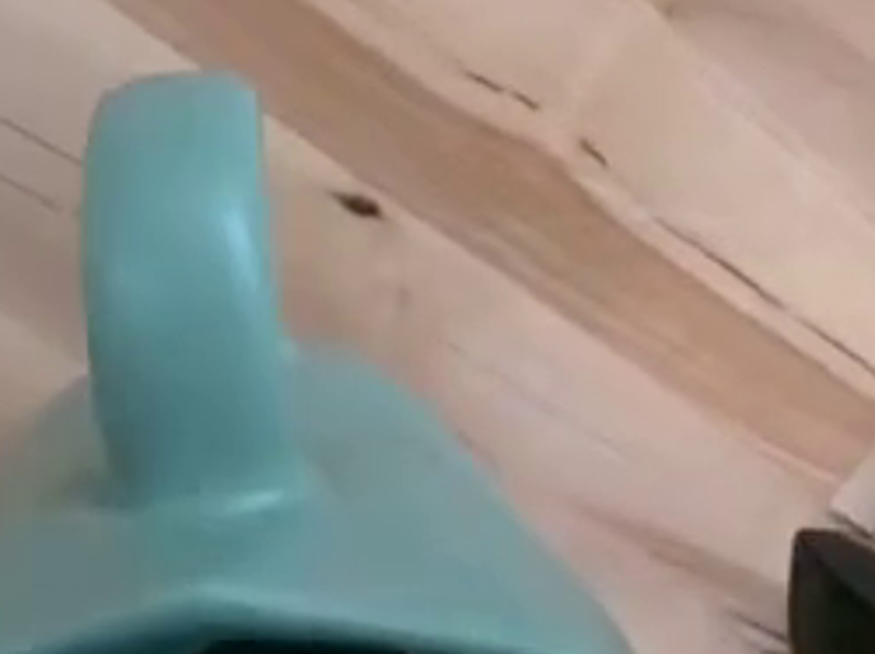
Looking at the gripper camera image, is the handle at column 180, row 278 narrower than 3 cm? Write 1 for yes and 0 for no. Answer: 1
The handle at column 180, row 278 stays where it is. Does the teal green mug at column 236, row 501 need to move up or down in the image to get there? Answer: up
